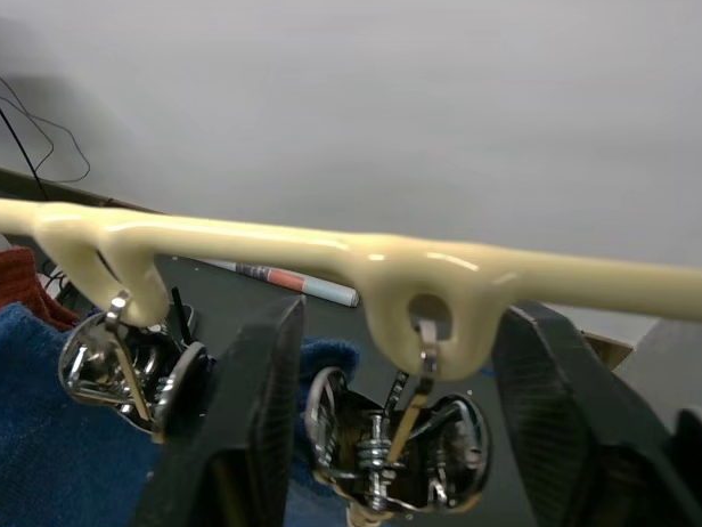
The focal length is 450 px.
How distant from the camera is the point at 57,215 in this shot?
0.089m

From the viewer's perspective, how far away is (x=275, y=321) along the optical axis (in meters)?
0.076

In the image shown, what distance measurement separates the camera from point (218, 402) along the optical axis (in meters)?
0.066

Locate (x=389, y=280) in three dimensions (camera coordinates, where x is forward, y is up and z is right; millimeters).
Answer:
(73, -3, 6)

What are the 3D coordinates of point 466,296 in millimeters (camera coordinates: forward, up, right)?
(73, -5, 19)

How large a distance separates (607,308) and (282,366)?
55 millimetres

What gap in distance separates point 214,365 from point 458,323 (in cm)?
4.2

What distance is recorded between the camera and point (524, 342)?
7.6cm

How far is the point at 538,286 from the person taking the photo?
0.072 m

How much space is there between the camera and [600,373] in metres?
0.066

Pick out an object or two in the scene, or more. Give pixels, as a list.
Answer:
- clip (400, 427)

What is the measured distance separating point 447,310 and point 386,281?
1.3 cm

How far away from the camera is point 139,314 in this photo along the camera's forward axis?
0.311 feet

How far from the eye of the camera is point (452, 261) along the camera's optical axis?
2.83 inches

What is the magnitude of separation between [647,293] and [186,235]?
0.253ft
